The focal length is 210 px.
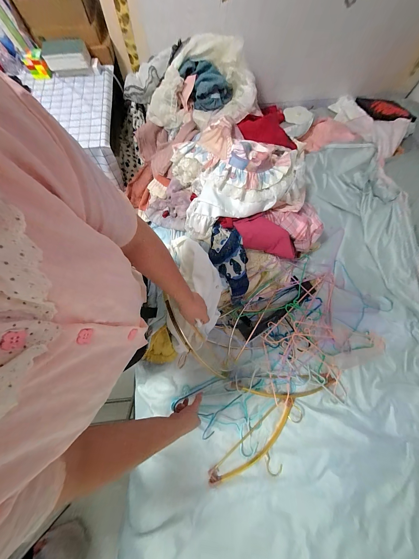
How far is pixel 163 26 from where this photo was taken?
85.4 centimetres

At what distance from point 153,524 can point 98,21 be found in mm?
1665

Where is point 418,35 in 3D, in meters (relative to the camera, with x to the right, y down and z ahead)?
(0.882, -1.028, 0.870)

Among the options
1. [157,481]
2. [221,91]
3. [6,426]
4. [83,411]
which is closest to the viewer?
[6,426]

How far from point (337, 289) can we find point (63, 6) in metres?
1.380

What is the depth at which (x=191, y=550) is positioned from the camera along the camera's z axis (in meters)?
0.585

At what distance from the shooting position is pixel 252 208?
0.716 m

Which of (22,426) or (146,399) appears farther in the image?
(146,399)

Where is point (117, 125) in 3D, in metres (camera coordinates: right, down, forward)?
(-0.444, -0.739, 0.992)

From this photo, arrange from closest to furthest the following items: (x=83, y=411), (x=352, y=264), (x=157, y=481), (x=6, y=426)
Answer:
(x=6, y=426), (x=83, y=411), (x=157, y=481), (x=352, y=264)

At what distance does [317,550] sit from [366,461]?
0.272m

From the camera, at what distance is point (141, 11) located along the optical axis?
808mm

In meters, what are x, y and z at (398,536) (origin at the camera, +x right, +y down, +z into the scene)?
(0.522, 0.712, 0.571)

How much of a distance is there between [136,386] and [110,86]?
114.5 centimetres

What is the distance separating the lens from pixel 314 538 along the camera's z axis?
0.588m

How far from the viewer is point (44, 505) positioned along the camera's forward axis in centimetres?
22.7

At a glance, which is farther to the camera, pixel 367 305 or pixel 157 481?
pixel 367 305

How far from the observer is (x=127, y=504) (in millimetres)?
662

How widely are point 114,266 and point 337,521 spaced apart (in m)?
0.900

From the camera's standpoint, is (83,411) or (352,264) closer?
(83,411)

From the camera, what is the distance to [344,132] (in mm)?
951

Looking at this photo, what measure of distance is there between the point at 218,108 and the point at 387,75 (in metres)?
0.937

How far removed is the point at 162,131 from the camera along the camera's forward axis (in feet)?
2.740
